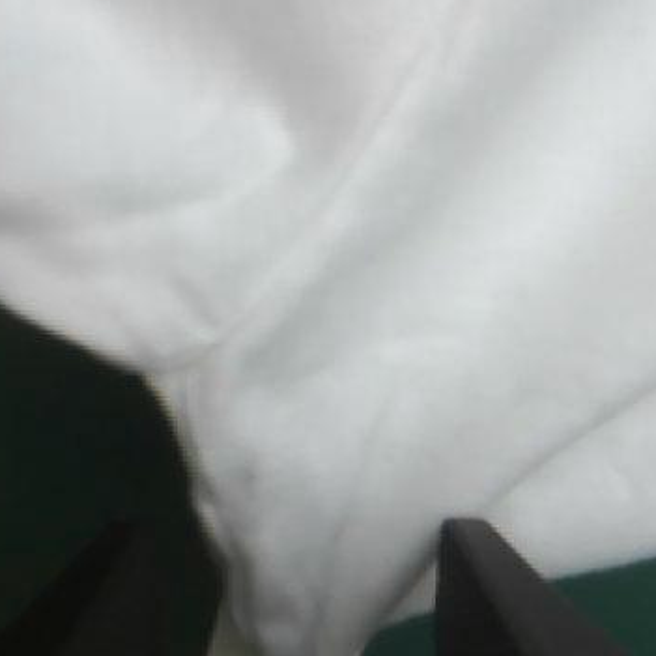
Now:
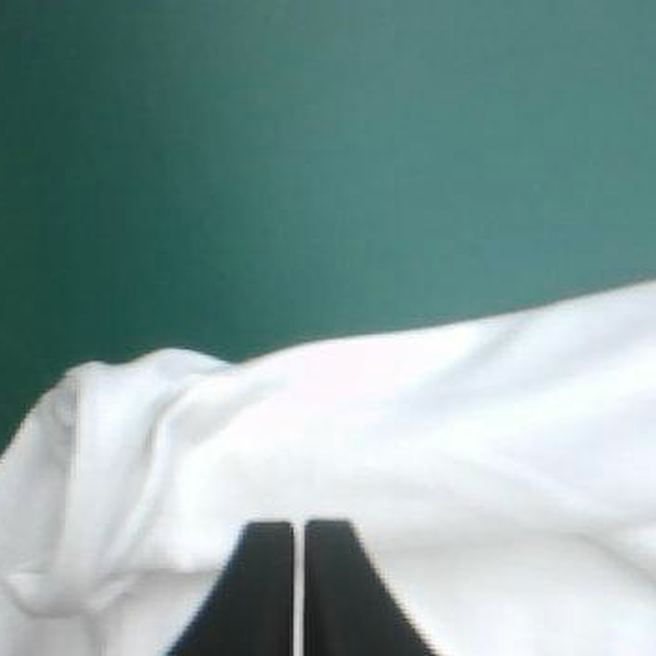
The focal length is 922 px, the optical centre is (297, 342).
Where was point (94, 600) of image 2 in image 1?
out of view
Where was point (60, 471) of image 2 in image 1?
out of view
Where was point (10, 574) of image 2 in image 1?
out of view
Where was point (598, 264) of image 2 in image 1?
out of view
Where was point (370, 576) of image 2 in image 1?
on the gripper
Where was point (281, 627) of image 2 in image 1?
on the gripper
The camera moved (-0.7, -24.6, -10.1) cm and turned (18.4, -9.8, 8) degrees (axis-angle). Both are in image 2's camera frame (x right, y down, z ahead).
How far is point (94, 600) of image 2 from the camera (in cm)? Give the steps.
Match in image 1: out of view, so can't triangulate
Depth by eye ≈ 23.3 cm
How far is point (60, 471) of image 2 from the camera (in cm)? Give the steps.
Match in image 1: out of view, so can't triangulate
Depth by eye ≈ 23.4 cm
